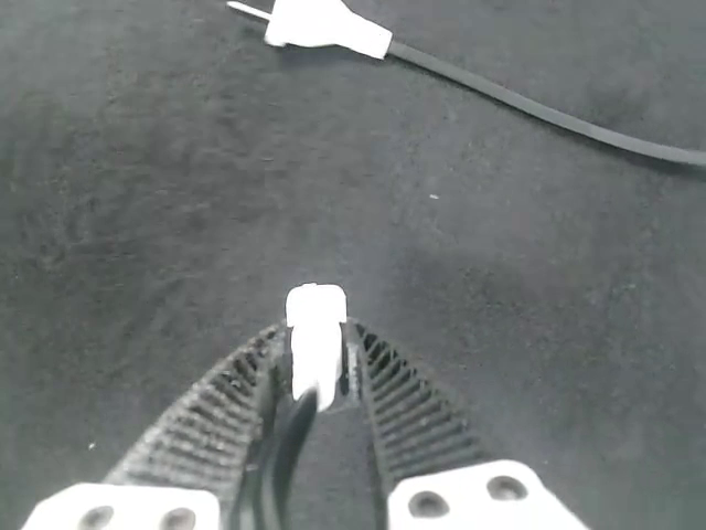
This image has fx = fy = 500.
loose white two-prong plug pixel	(327, 23)
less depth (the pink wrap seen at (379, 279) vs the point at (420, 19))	No pink wrap in view
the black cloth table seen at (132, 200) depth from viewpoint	173 mm
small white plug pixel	(317, 320)
